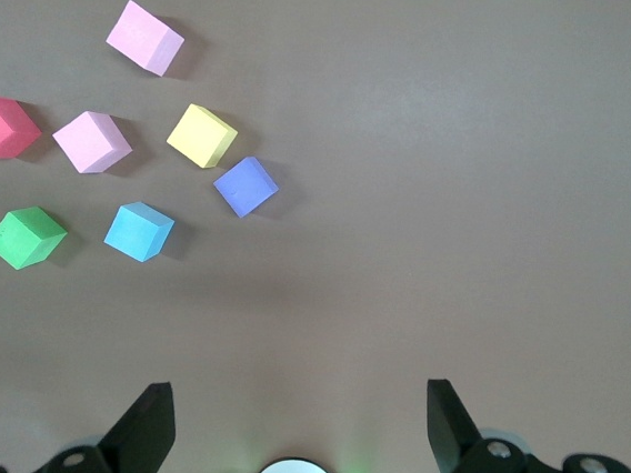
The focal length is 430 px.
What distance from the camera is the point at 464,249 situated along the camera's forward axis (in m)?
0.643

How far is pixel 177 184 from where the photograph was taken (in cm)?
65.1

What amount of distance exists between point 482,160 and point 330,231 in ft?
0.809

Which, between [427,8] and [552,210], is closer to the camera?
[427,8]

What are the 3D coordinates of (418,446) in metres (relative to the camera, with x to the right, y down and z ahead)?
(0.171, 0.350, 0.710)

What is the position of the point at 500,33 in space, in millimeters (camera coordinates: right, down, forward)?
(258, -283, 584)

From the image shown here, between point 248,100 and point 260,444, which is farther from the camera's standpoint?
point 260,444

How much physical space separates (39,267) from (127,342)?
18.1 centimetres

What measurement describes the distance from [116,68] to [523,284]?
2.254 ft

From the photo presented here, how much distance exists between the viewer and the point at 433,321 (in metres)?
0.668

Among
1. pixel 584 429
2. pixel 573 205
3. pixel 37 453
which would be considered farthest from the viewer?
pixel 37 453

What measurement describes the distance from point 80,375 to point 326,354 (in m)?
0.409

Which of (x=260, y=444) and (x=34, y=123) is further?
(x=260, y=444)

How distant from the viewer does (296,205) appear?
2.121 ft

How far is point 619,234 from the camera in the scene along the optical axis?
62.5 cm

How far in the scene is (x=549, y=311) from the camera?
0.654 m

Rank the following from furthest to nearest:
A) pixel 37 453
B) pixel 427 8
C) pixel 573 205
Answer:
pixel 37 453
pixel 573 205
pixel 427 8

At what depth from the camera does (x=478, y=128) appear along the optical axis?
0.610m

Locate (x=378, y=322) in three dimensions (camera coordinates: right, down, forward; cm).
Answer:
(9.9, 13.5, 67.3)

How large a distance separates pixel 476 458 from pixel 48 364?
2.617 feet

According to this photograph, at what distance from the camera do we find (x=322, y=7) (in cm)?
59.1

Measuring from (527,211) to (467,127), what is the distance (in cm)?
15.5

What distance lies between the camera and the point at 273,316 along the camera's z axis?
2.236 feet
